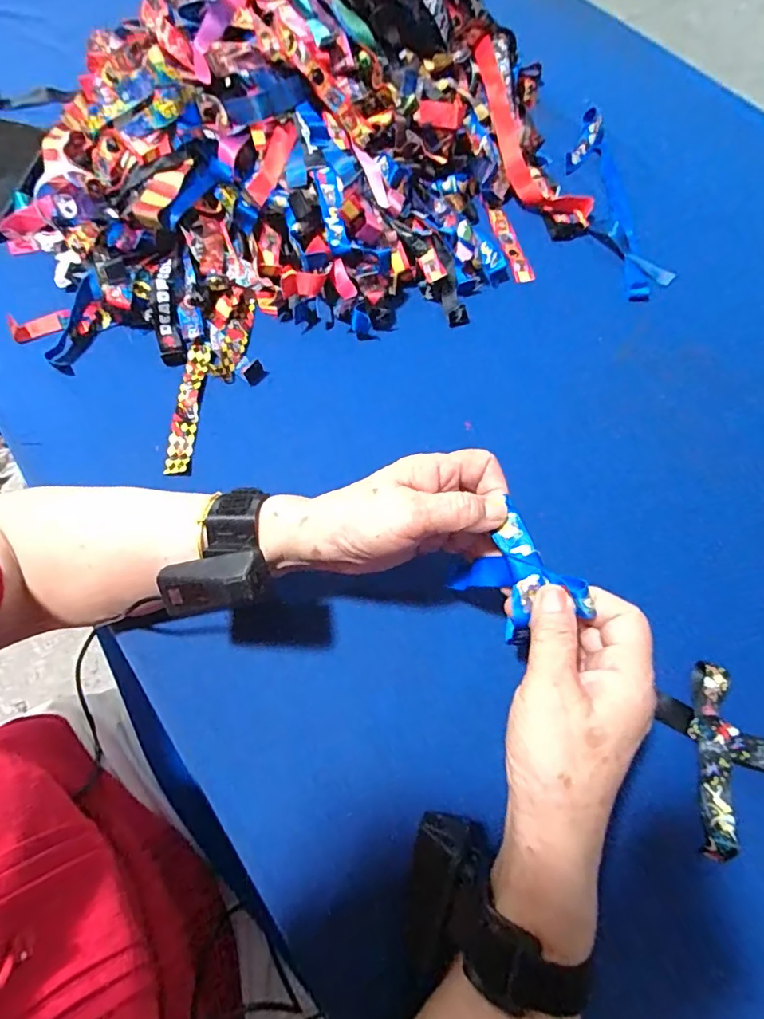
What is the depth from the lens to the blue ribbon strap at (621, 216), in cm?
57.6
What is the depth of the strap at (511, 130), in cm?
57.8
